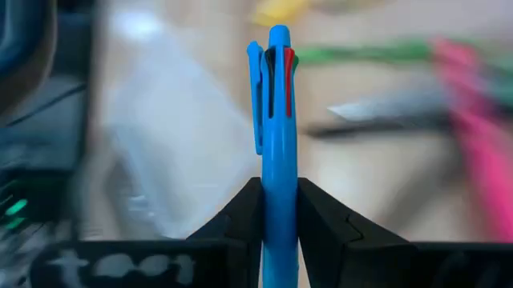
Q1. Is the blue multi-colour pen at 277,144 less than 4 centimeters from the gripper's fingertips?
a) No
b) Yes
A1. b

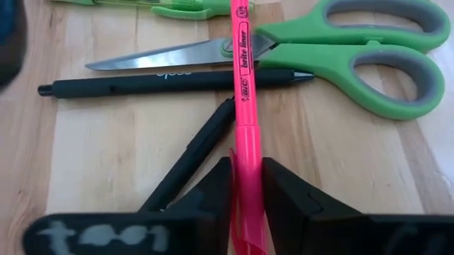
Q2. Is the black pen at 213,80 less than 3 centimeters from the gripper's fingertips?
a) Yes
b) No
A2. b

